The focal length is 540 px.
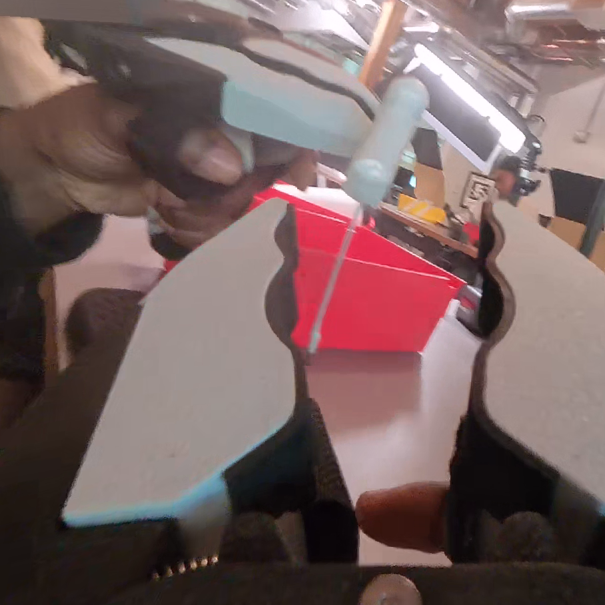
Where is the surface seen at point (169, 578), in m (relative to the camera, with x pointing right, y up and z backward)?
(-0.012, -0.026, -0.059)

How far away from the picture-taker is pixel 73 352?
408mm

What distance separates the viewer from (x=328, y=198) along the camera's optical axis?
1031 millimetres

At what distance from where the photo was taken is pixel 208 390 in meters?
0.082

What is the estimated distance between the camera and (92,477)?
74 mm

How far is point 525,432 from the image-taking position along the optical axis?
69 millimetres

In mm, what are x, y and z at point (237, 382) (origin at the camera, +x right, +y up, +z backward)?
(-8, -11, -82)

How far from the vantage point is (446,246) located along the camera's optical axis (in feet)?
9.365

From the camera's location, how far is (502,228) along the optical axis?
4.22 inches

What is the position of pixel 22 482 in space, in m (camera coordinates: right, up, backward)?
(-0.032, -0.020, -0.074)

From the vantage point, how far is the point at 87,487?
0.072 meters

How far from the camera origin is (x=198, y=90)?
7.01 inches
